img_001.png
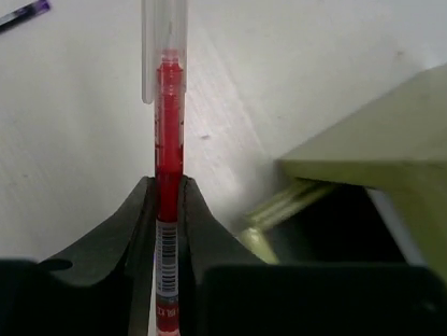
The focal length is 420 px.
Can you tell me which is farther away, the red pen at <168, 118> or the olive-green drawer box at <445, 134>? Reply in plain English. As for the red pen at <168, 118> and the olive-green drawer box at <445, 134>, the farther away is the olive-green drawer box.
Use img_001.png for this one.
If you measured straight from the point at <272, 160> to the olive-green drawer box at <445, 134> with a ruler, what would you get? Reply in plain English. Measured in 3D, the distance from the point at <272, 160> to the olive-green drawer box at <445, 134> is 17.8 cm.
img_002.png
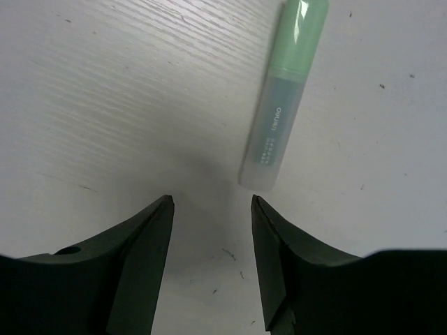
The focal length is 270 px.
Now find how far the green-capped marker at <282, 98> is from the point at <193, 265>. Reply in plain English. The actual distance between the point at <193, 265> and the green-capped marker at <282, 98> is close to 13.8 cm.
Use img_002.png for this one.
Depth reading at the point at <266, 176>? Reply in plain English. The range from the camera to the point at <266, 176> is 19.0 cm.
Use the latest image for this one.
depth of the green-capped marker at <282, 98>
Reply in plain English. From the lens, the green-capped marker at <282, 98> is about 16.2 cm away.
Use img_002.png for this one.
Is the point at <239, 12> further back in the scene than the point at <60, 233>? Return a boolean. false
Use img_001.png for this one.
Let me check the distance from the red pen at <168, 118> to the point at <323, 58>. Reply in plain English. In the real scene, the red pen at <168, 118> and the point at <323, 58> are separated by 24.0 cm, point to point.
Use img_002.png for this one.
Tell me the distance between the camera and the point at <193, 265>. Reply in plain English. The distance between the lens and the point at <193, 265> is 20.9 cm.
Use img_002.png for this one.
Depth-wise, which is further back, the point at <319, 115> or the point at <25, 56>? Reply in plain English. As for the point at <319, 115> and the point at <25, 56>, the farther away is the point at <319, 115>.
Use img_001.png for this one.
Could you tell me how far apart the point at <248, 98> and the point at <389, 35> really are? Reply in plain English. The point at <248, 98> and the point at <389, 35> are 13.1 cm apart.
